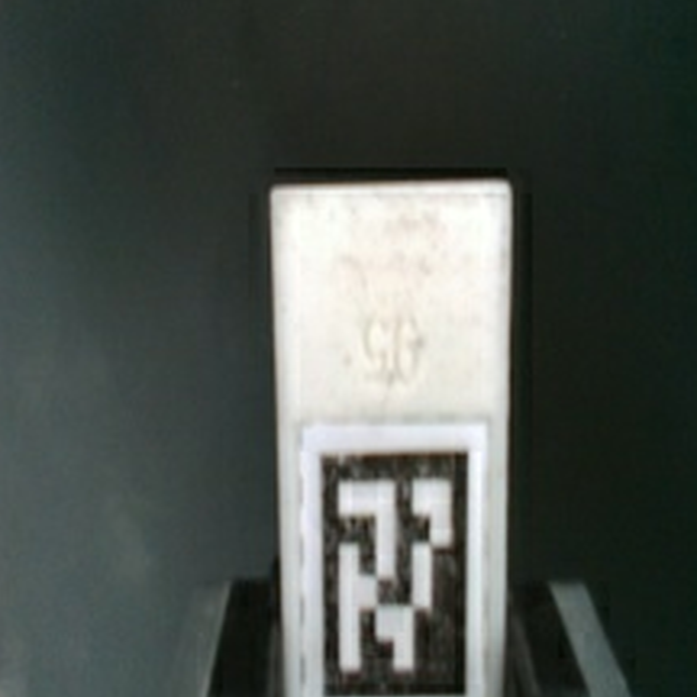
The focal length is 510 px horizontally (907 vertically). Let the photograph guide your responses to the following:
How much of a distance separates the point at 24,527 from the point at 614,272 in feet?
0.535

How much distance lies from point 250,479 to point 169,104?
2.21 inches

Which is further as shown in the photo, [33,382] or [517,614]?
[33,382]

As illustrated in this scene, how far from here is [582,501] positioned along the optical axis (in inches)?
6.27

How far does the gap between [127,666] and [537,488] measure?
0.120 meters

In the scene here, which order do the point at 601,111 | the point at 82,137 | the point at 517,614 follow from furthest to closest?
1. the point at 601,111
2. the point at 82,137
3. the point at 517,614

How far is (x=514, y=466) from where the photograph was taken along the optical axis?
15.2 cm

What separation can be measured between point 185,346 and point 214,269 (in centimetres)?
1.3

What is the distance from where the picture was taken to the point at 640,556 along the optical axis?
0.550ft

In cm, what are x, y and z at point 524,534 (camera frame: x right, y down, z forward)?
(5.4, 3.2, 15.7)

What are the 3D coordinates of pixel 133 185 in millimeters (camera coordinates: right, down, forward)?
(-50, -21, 119)

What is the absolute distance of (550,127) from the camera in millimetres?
138

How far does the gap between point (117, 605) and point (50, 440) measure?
29mm

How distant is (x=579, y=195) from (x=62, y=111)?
0.430 feet

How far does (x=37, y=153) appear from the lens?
0.114 m

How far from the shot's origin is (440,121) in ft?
0.430

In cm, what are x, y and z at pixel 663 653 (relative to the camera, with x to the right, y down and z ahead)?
(11.0, 6.0, 17.7)

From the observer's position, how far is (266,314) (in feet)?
0.427

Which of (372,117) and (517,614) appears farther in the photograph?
(372,117)

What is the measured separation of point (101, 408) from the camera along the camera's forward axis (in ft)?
0.412

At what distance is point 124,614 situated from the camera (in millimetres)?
135

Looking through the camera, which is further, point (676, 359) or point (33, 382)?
point (676, 359)

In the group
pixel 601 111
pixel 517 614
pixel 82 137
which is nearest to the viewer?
pixel 517 614
